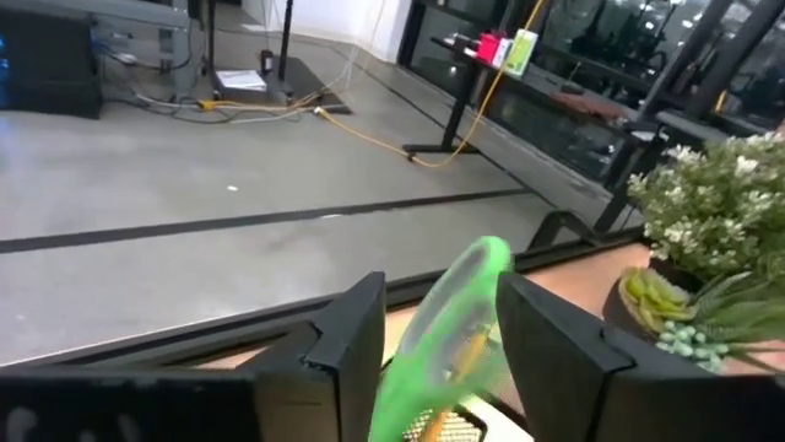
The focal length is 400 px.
(1) Does the ray from the fingers go within 0.026 m of the green-handled scissors? True or false?
Solution: false
(2) How much more must the gripper move forward for its fingers to be level with the green-handled scissors? Answer in a sentence.
Solution: In the gripper's forward direction, the gap from the tips to the green-handled scissors measures 0.044 m.
